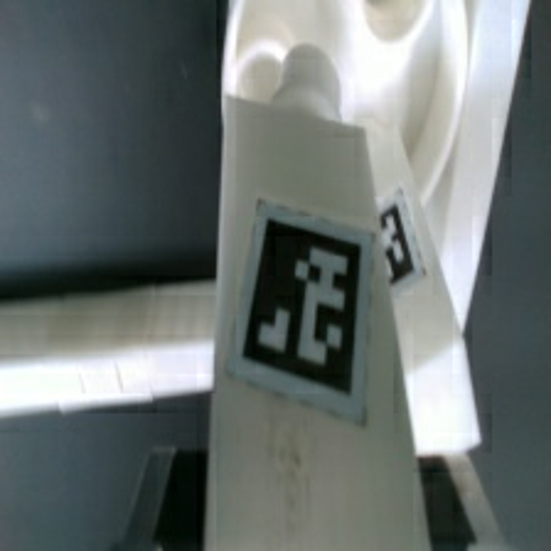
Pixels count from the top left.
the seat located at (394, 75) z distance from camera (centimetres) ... 17.9
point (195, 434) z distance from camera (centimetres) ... 27.4
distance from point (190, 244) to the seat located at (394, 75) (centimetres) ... 11.8
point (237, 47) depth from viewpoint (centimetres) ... 15.0
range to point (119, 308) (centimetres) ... 22.1
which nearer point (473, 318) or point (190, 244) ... point (190, 244)
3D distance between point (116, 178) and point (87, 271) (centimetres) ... 4.1
